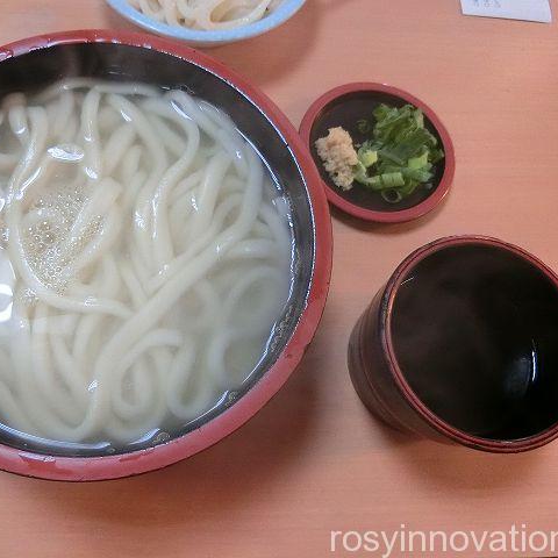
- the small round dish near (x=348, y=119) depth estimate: 464mm
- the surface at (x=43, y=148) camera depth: 406mm
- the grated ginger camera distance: 443mm
